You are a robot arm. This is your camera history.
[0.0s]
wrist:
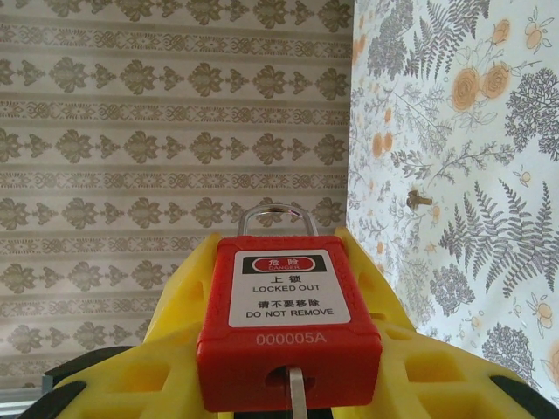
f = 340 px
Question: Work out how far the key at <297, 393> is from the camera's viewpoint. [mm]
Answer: 68 mm

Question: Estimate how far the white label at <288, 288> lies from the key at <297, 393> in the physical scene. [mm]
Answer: 24 mm

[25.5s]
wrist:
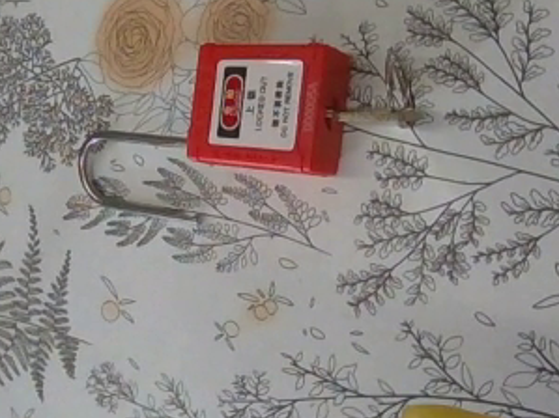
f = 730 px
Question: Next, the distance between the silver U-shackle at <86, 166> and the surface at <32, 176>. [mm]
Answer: 30 mm

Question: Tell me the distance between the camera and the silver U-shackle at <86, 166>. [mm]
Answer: 279 mm

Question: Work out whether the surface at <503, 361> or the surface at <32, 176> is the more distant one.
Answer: the surface at <32, 176>

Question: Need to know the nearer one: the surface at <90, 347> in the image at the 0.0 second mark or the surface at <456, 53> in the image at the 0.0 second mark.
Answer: the surface at <456, 53> in the image at the 0.0 second mark

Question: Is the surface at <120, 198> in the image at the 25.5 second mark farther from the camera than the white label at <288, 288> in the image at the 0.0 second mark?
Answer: yes

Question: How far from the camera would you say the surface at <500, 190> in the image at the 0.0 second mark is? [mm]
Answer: 286 mm

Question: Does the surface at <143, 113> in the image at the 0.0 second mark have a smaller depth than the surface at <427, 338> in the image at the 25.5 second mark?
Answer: no

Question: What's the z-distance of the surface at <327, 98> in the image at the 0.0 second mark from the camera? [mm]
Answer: 746 mm

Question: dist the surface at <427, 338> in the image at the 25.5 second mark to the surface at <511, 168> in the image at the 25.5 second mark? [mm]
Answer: 54 mm

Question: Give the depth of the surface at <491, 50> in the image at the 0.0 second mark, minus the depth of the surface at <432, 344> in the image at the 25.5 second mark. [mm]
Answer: 74 mm

